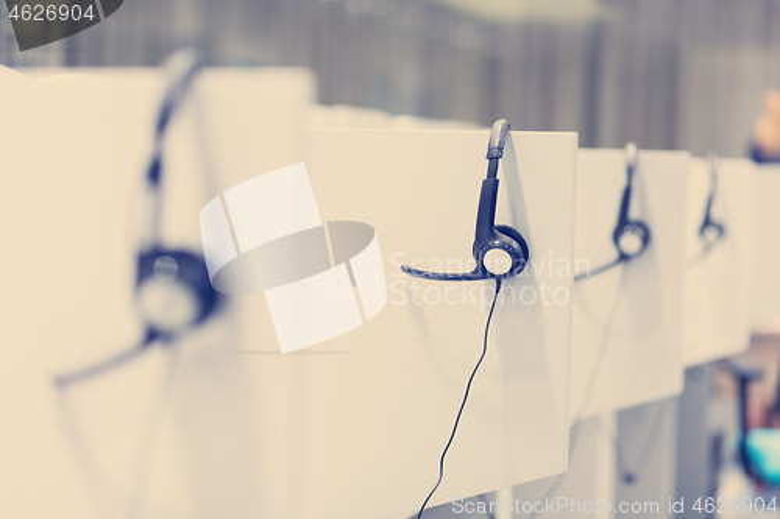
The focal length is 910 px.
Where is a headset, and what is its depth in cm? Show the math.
Position in the image: (155, 262)
Edges: (145, 349), (186, 50)
Apparent span = sqrt((186 - 145)**2 + (349 - 50)**2) = 302 px
Actual span ~ 20.0 cm
Depth = focal length * actual span / apparent span = 910 * 20.0 / 302 = 60.3 cm
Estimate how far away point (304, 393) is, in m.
0.635
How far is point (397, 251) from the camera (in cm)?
67.1
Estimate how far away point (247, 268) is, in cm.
61.1
